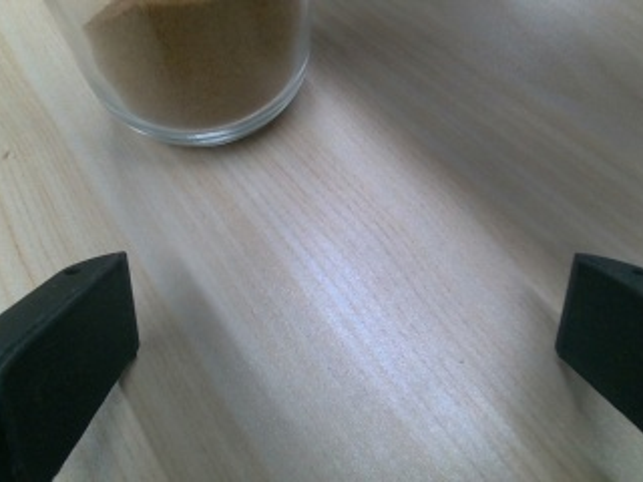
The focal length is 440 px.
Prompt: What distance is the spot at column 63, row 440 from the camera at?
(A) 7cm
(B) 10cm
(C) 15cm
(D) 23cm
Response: A

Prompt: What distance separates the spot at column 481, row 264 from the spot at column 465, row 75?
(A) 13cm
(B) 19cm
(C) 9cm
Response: C

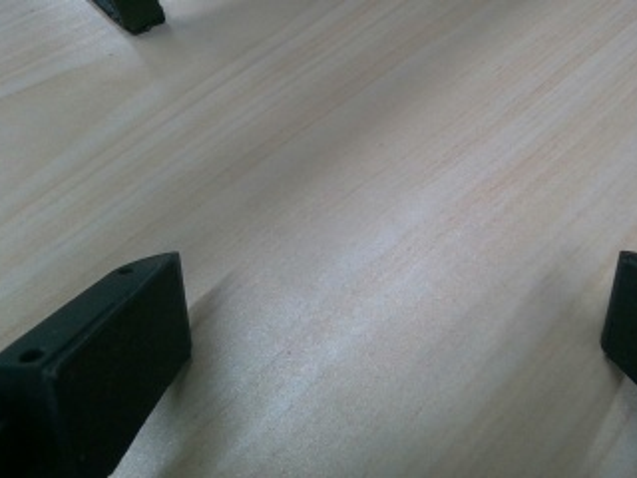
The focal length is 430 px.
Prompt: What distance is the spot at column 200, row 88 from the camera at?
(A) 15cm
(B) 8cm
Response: A

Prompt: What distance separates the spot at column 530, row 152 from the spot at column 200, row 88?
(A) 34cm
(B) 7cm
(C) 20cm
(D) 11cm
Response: D

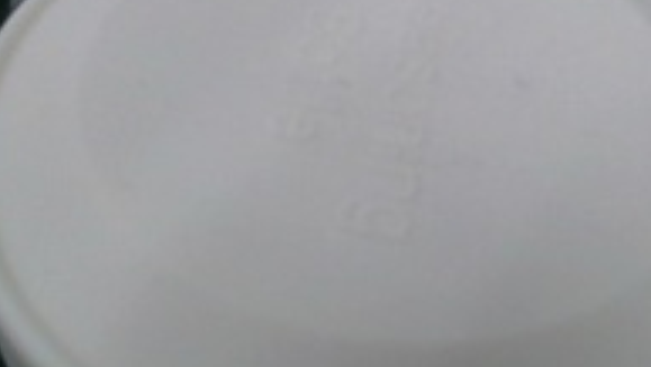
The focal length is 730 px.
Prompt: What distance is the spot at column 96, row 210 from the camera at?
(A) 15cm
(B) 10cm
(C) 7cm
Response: C

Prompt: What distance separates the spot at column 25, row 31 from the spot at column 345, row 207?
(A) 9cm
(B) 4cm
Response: B

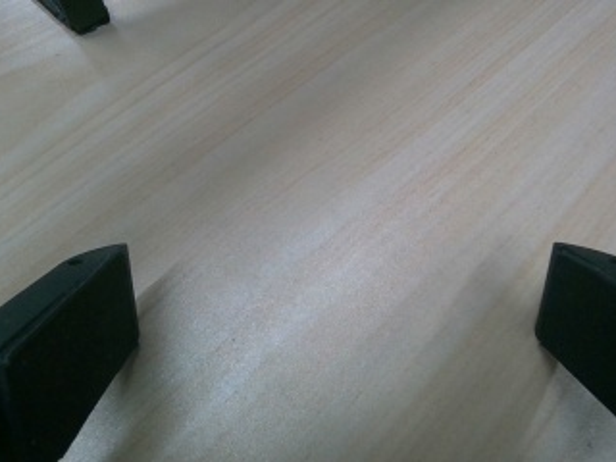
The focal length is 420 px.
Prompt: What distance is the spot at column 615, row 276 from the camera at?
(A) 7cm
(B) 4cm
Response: A

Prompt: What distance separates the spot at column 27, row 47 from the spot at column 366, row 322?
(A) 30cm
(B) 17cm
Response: B

